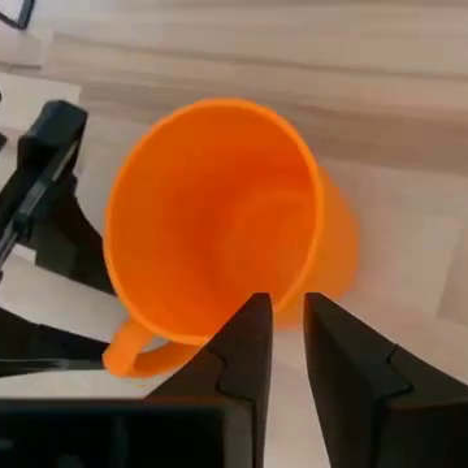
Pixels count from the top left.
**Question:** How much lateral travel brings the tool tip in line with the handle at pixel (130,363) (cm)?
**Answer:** left: 6 cm

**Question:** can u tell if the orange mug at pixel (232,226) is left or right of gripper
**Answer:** left

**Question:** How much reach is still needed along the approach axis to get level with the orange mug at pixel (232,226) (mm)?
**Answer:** 121 mm

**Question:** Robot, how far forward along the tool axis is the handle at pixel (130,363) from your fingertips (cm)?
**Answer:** 4 cm

